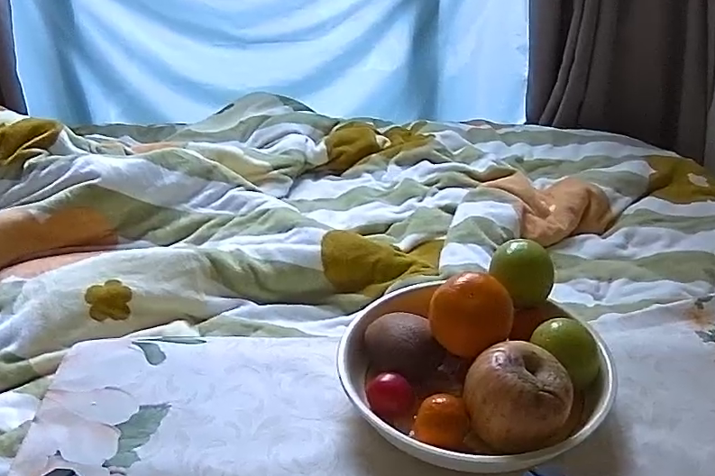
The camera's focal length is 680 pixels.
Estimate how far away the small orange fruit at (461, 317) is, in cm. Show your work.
Real size ≈ 5.8 cm
Edges: (432, 335), (506, 291)
Size in the image = √((506 − 432)² + (335 − 291)²) = 86 px
Depth = focal length × real size / size in the image = 680 × 5.8 / 86 = 45.9 cm
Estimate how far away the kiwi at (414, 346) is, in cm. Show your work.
Real size ≈ 5.9 cm
Edges: (365, 334), (445, 355)
Size in the image = √((445 − 365)² + (355 − 334)²) = 83 px
Depth = focal length × real size / size in the image = 680 × 5.9 / 83 = 48.3 cm
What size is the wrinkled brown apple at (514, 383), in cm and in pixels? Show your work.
Real size ≈ 6.9 cm
Edges: (502, 342), (535, 449)
Size in the image = √((535 − 502)² + (449 − 342)²) = 112 px
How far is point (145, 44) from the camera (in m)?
1.547
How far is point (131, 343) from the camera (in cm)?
54.9
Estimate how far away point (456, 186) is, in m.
1.127
